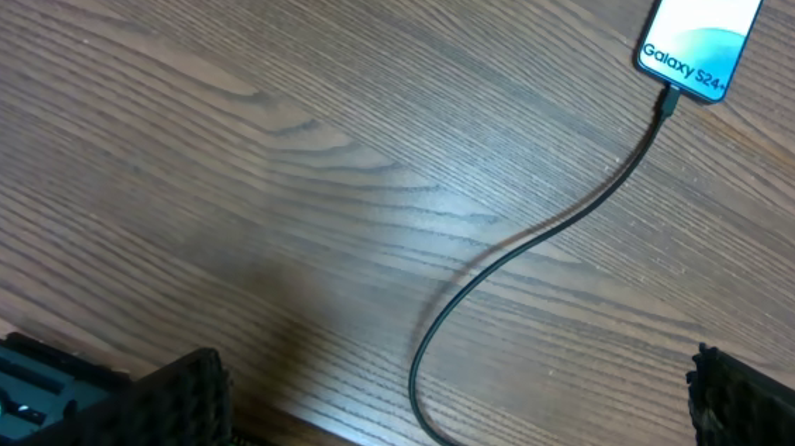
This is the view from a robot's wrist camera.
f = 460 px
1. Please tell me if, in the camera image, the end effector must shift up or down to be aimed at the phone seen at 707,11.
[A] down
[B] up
[B]
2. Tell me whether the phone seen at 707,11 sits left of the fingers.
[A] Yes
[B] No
[B]
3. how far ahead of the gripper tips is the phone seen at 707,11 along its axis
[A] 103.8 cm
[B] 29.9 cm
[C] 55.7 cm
[B]
